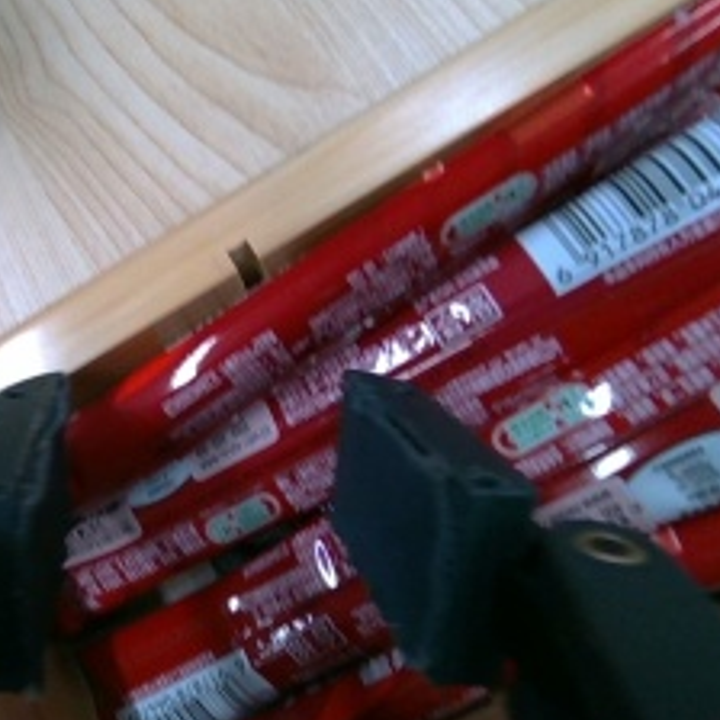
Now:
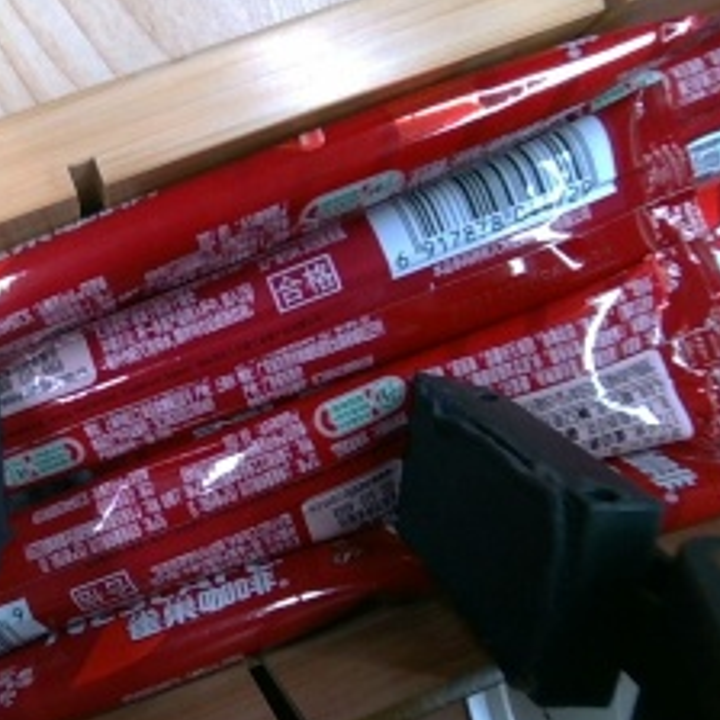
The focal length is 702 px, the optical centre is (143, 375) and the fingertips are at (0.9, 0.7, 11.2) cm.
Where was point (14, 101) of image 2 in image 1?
[173, 220]
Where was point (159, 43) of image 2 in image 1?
[279, 145]
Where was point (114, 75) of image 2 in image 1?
[247, 178]
